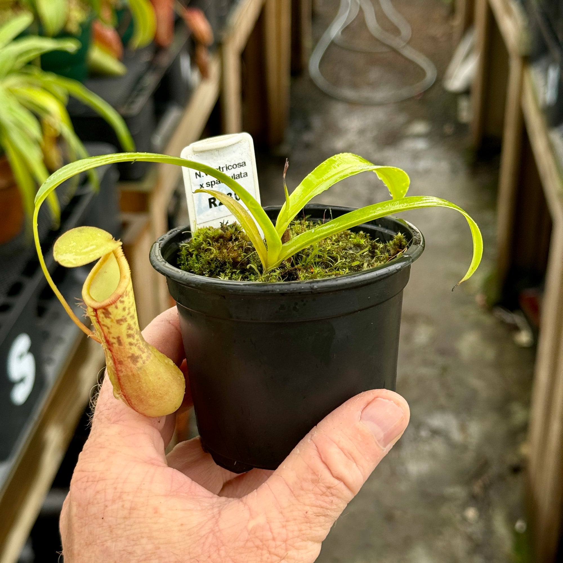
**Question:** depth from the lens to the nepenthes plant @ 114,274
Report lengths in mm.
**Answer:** 327mm

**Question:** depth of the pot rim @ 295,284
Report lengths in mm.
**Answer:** 320mm

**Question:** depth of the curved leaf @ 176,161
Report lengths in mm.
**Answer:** 318mm

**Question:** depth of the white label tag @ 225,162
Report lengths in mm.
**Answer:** 366mm

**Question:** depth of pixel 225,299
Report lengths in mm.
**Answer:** 329mm

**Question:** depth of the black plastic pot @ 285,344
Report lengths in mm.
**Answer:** 337mm

